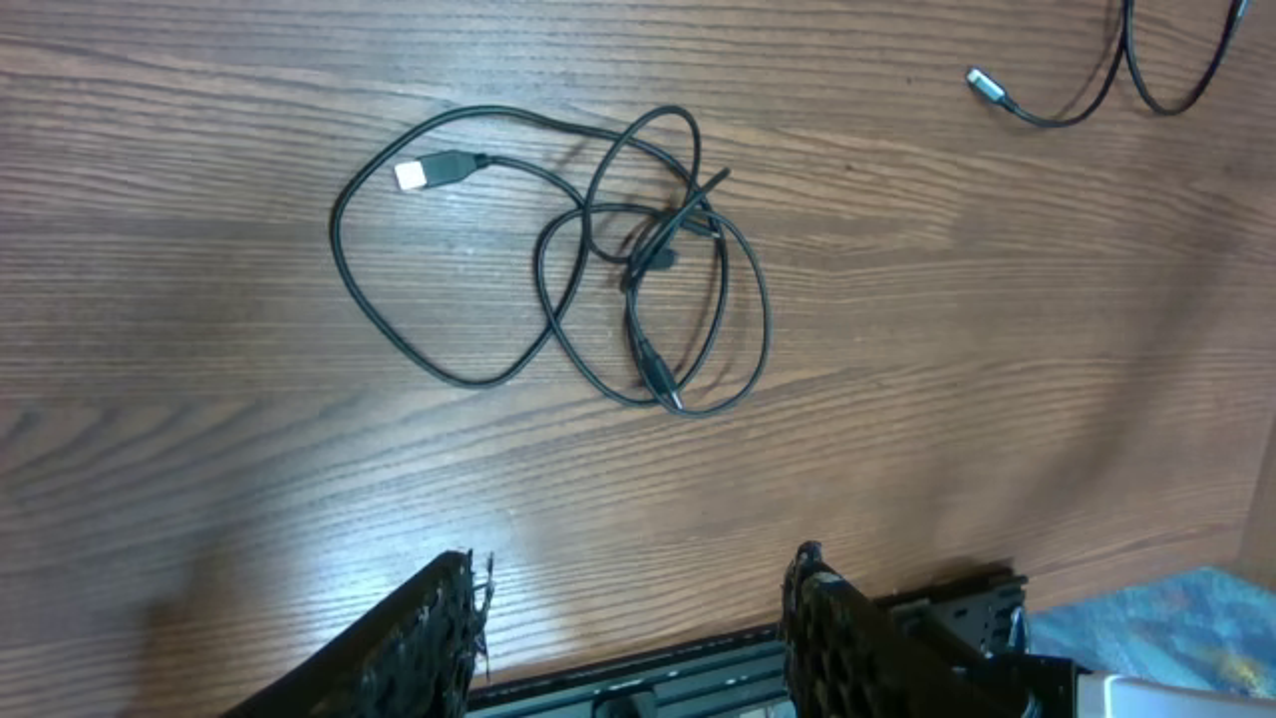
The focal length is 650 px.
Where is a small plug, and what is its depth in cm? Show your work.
Pixel: (441, 168)
Opposite edges: (397, 179), (486, 157)
Apparent span = √((486 − 397)² + (179 − 157)²) = 92 px
True span ≈ 4.8 cm
Depth = focal length × true span ÷ apparent span = 650 × 4.8 ÷ 92 = 33.9 cm
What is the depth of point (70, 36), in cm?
27.7
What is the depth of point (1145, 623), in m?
0.906
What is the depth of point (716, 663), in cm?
47.5
